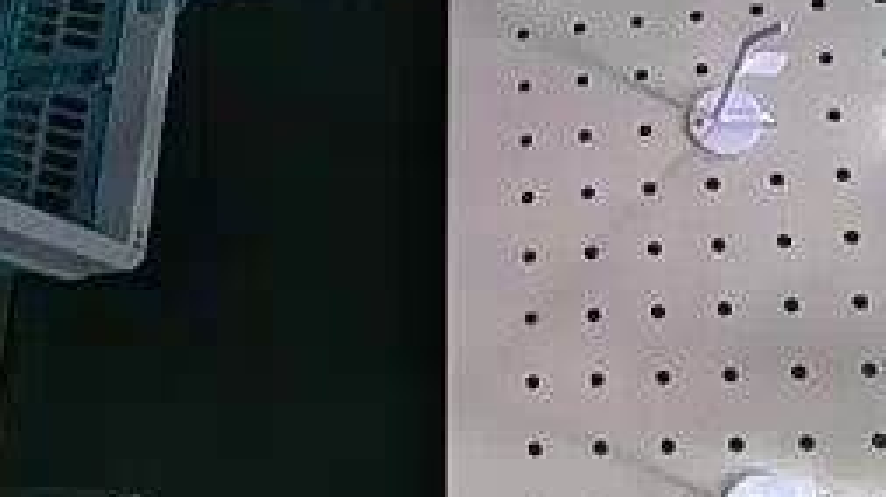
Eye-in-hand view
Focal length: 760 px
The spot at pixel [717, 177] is 2.3cm above the table.
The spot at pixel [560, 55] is 2.1cm above the table.
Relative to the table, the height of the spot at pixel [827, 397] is 2.3cm.
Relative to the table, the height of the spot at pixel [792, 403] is 2.3cm.
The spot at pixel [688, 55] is 2.2cm above the table.
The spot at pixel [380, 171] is 0.0cm above the table.
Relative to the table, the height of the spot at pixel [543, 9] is 2.1cm.
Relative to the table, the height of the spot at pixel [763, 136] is 2.3cm.
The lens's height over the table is 36.8cm.
